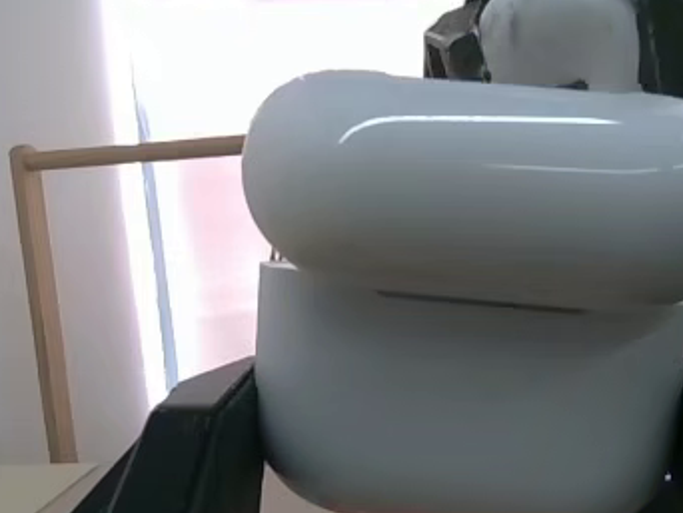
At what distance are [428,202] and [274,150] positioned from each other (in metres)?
0.016

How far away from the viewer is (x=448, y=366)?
8.7 centimetres

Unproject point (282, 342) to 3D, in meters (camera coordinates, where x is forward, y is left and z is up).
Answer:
(0.090, 0.007, -0.010)

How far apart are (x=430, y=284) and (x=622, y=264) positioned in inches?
0.76

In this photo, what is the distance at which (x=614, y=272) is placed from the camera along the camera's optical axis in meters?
0.075

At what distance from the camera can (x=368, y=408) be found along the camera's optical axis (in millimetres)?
88

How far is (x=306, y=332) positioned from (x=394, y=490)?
21 mm

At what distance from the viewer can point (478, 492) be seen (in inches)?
3.39

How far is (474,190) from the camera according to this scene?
74mm

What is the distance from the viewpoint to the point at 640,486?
0.272 ft

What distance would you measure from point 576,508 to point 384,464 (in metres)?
0.022

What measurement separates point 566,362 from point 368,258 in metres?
0.025

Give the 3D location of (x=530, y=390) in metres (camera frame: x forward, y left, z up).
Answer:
(0.085, -0.021, -0.015)

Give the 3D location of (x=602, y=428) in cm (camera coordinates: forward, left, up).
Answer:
(8.3, -2.9, -1.9)

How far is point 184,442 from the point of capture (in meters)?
0.075

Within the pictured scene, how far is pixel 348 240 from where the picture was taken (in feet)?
0.256

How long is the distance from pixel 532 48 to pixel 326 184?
0.057 metres

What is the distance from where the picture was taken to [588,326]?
8.4 centimetres
